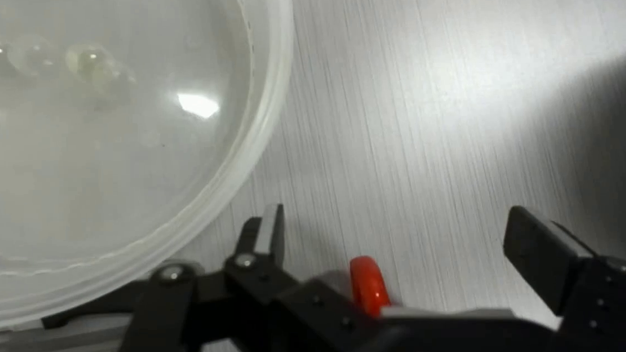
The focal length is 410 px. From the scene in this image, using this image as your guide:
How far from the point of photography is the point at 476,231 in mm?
248

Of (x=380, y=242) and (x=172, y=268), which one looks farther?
(x=380, y=242)

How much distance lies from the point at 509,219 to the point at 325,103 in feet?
0.448

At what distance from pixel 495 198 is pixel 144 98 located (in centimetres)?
22.4

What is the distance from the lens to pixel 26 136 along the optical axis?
9.62 inches

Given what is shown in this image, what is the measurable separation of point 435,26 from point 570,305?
21.6 cm

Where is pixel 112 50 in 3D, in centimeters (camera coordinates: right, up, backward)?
(-12.3, 7.7, -25.2)

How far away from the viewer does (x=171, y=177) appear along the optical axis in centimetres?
24.5

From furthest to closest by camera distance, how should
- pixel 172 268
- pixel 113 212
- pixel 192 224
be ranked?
pixel 113 212 → pixel 192 224 → pixel 172 268

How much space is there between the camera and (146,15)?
0.255 meters

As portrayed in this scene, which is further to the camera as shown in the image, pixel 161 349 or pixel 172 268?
pixel 172 268

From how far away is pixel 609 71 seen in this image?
0.855 ft

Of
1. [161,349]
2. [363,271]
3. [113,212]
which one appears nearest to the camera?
[161,349]

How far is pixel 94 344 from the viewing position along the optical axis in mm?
210

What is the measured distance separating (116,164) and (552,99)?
27.5cm

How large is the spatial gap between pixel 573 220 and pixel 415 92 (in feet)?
0.413

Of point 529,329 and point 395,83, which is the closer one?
point 529,329

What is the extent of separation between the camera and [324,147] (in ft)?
0.835

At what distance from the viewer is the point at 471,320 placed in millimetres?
96

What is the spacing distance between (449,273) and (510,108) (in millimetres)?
111

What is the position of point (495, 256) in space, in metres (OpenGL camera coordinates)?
(0.111, -0.049, -0.247)

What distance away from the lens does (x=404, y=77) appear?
260 millimetres

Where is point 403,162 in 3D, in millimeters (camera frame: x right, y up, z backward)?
(56, 8, -253)
